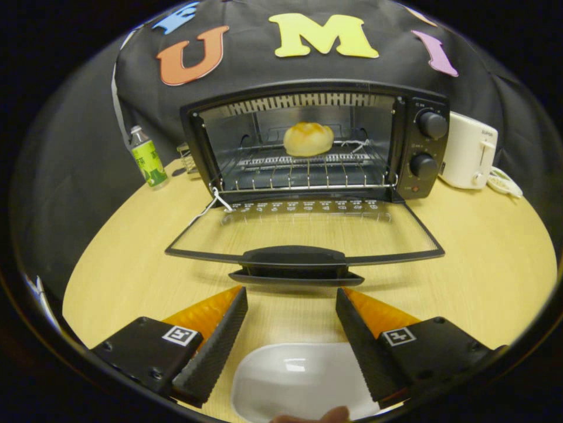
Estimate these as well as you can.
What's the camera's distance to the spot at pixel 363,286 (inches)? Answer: 6.3
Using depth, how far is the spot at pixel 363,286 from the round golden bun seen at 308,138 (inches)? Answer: 8.4
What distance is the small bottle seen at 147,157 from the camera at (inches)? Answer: 14.1
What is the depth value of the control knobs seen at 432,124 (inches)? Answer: 5.3
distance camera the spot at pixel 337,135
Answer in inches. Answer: 14.8
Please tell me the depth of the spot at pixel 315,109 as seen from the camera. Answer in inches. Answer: 14.1
